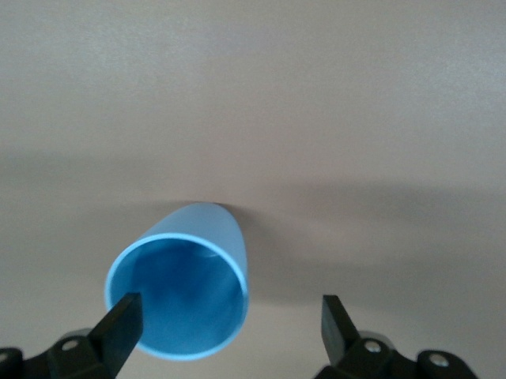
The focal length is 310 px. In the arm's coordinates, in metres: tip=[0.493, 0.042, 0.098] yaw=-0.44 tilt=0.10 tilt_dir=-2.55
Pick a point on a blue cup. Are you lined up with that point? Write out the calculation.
Blue cup: pixel (186, 266)
Going straight down, the gripper lands at: (247, 234)
Offset right in the picture ~ -0.049 m
Offset up in the picture ~ -0.020 m
Picture right, in the arm's axes = (cos(yaw), sin(yaw)) = (cos(-0.44), sin(-0.44)) = (0.905, -0.426)
Picture up, in the arm's axes = (-sin(yaw), cos(yaw)) = (0.426, 0.905)
Move = offset right * picture right + offset up * picture up = -0.049 * (0.905, -0.426) + (-0.020) * (0.426, 0.905) = (-0.053, 0.003) m
New position = tip + move = (0.493, 0.042) + (-0.053, 0.003) = (0.440, 0.045) m
Distance to move = sqrt((-0.053)**2 + 0.003**2) = 0.053 m
Lined up (within 0.02 m)? 0.053 >= 0.02, so no
